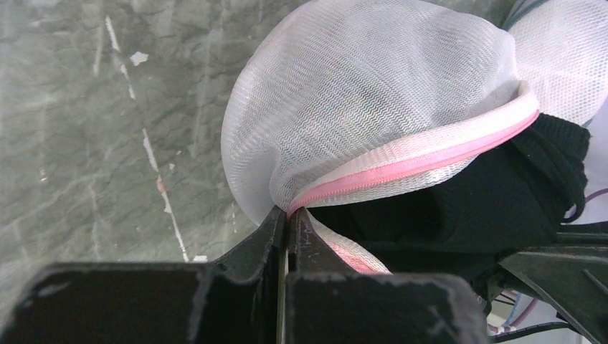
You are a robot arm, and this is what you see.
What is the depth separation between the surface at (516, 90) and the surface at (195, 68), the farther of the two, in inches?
approximately 1.8 in

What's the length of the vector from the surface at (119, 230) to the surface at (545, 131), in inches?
approximately 9.3 in

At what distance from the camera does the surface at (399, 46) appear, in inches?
approximately 4.9 in

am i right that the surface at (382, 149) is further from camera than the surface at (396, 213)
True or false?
false

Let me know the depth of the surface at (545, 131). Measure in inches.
approximately 6.4 in

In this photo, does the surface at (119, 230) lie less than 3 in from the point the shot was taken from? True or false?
false

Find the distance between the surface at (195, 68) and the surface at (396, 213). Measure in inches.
approximately 5.5 in

